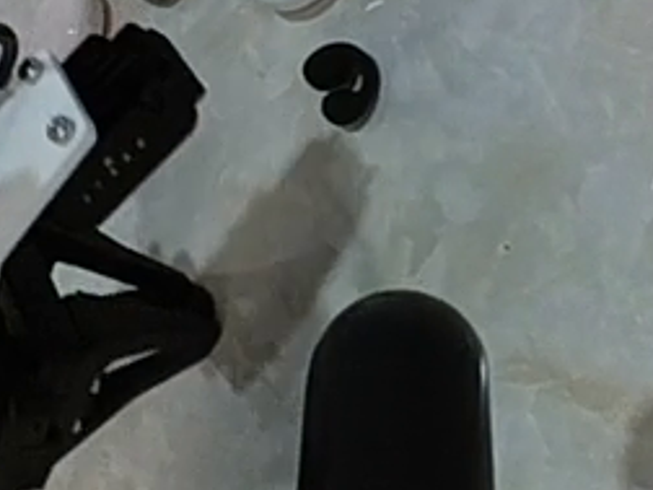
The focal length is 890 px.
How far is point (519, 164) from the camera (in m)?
0.252
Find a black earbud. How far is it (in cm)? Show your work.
Location: (340, 71)
Edge pixels: (327, 44), (366, 120)
Apparent size = √((366 − 327)² + (120 − 44)²) = 85 px
Physical size ≈ 2.8 cm
Depth = focal length × physical size / apparent size = 890 × 2.8 / 85 = 29.3 cm
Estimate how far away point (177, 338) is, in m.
0.281
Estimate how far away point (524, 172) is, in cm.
25.0
